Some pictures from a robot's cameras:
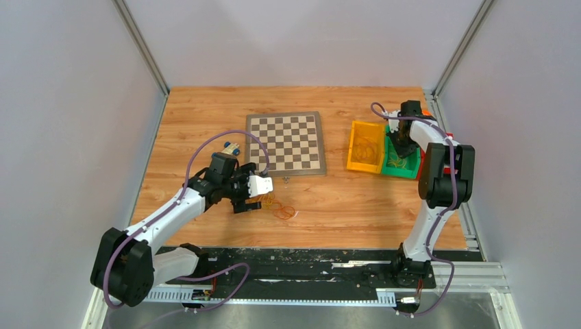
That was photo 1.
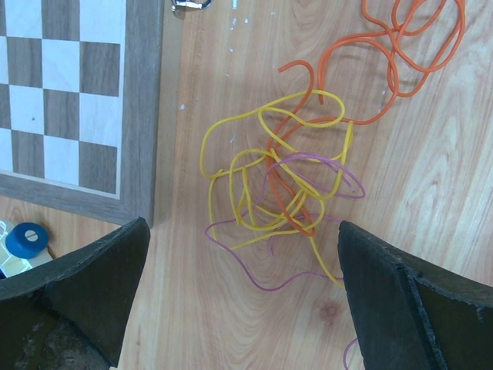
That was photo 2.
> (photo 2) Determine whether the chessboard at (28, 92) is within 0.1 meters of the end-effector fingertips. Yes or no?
no
